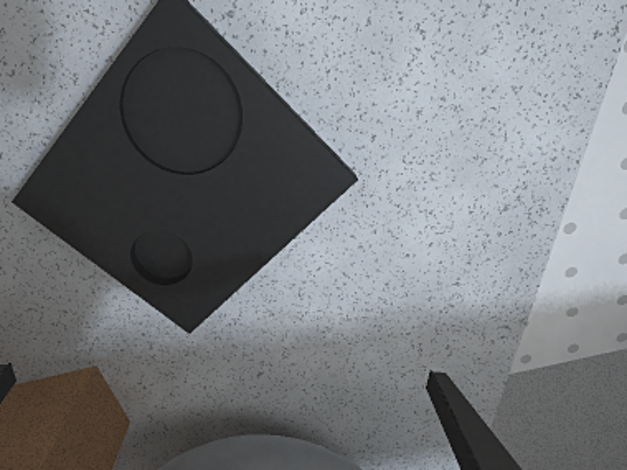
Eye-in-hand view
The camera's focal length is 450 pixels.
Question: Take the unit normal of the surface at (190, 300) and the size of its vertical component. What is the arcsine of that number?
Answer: 90°.

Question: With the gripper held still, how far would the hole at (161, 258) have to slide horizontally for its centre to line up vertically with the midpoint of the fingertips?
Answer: 1.6 inches.

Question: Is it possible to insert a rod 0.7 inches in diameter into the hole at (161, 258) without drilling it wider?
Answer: Yes.

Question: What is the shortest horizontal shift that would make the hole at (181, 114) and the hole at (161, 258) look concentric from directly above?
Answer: 2.5 inches.

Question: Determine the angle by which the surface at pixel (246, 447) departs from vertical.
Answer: 27°.

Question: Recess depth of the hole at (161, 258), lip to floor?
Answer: 0.3 inches.

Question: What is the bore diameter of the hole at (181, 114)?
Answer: 1.9 inches.

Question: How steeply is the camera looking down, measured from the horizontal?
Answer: 66°.

